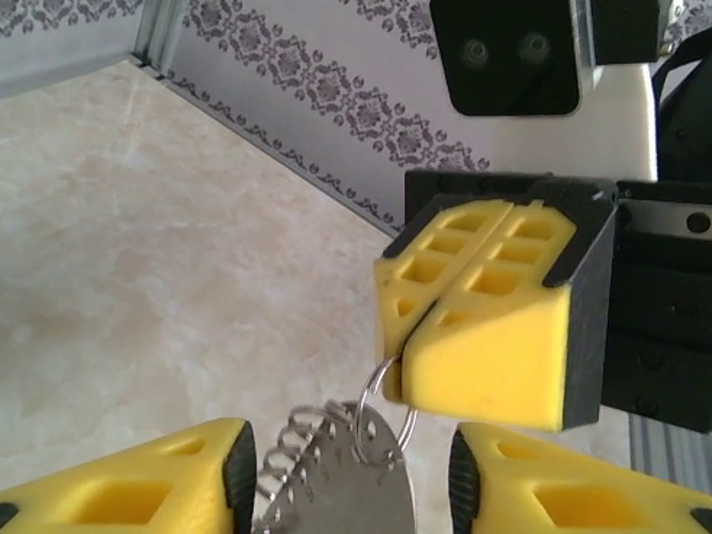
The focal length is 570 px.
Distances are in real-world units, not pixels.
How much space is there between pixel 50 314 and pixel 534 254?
1.219 feet

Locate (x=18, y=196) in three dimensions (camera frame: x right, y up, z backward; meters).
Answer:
(-0.277, 0.058, -0.458)

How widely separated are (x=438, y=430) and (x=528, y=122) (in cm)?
36.2

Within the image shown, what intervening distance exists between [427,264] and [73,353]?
0.328 metres

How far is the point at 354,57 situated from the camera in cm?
66.5

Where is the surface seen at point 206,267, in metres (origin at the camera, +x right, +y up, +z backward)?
(-0.131, 0.000, -0.498)

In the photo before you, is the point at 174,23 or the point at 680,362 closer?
the point at 680,362

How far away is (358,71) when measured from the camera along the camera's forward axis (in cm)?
67.1

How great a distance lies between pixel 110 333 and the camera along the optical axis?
412mm

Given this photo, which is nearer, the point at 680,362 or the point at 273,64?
the point at 680,362

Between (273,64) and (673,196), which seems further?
(273,64)

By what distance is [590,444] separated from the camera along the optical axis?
0.562m

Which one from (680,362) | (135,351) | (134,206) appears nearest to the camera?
(680,362)

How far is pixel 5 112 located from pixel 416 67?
0.426 meters

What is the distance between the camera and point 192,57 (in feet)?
2.433

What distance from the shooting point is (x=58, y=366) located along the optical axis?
377 mm

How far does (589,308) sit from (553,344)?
0.063ft

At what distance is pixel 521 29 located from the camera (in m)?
0.152

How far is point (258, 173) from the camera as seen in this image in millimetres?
631

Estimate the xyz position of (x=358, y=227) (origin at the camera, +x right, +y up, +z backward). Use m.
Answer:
(0.003, 0.046, -0.647)

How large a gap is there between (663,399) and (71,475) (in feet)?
0.503

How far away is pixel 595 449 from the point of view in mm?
560

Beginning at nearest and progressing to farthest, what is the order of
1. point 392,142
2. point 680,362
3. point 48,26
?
point 680,362
point 48,26
point 392,142
